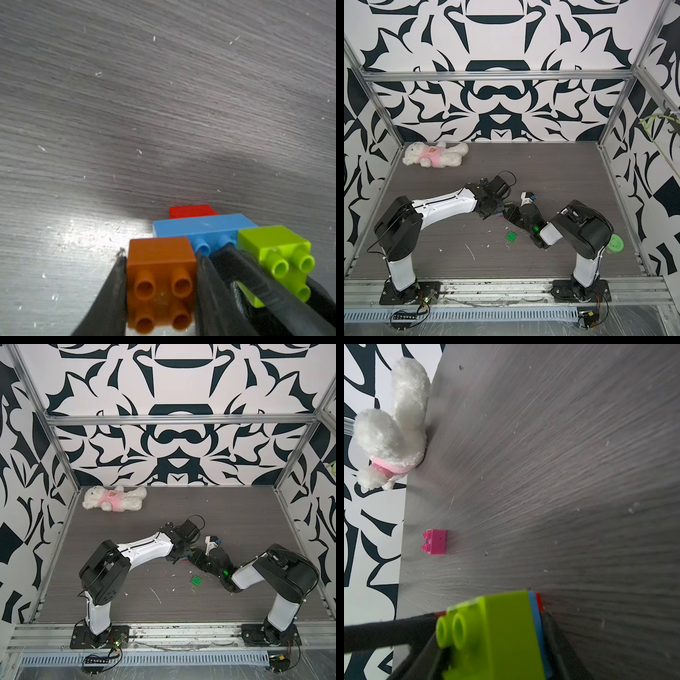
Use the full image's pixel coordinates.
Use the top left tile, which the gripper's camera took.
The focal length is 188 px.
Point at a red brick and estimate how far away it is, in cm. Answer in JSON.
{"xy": [191, 210], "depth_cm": 13.6}
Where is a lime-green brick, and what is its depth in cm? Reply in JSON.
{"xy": [279, 253], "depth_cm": 9.1}
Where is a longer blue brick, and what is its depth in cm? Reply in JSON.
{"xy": [203, 228], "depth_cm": 10.4}
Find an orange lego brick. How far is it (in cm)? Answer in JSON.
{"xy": [160, 279], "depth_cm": 7.6}
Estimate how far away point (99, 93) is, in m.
0.12
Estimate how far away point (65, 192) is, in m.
0.12
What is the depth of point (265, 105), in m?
0.15
